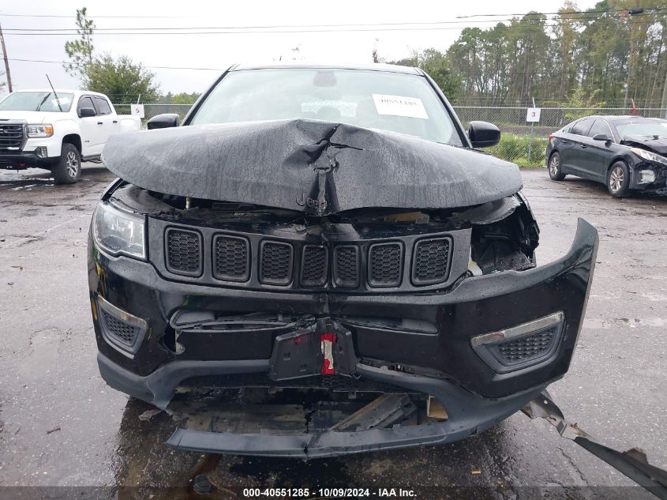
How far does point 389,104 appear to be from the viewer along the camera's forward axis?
3098mm

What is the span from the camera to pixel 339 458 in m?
2.23

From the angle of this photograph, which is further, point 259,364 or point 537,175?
point 537,175

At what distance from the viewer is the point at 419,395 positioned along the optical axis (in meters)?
1.93

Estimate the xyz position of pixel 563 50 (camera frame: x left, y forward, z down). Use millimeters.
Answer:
(-21522, 46625, -18648)

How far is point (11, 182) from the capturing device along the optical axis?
35.7ft

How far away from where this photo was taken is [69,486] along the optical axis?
2031mm

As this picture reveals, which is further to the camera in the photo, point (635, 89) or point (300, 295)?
point (635, 89)

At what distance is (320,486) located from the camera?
204cm

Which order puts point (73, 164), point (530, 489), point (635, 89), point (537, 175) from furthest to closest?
point (635, 89), point (537, 175), point (73, 164), point (530, 489)

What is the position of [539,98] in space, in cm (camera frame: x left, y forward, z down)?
(-1922, 4659, -1414)

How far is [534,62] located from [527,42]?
210 cm

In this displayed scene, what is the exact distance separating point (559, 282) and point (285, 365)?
1020 mm

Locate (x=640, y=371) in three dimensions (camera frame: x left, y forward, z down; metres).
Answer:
(-1.90, 3.09, 0.75)

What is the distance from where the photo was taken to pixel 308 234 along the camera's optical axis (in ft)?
5.65

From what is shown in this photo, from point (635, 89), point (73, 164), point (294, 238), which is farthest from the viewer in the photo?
point (635, 89)

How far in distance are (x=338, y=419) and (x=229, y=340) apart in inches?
21.2

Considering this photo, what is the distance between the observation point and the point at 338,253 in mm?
1731

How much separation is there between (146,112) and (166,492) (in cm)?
2391

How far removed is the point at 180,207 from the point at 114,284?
38 centimetres

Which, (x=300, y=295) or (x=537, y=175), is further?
(x=537, y=175)

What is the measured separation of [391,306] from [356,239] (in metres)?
0.26

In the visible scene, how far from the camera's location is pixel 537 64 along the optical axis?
48.2 m
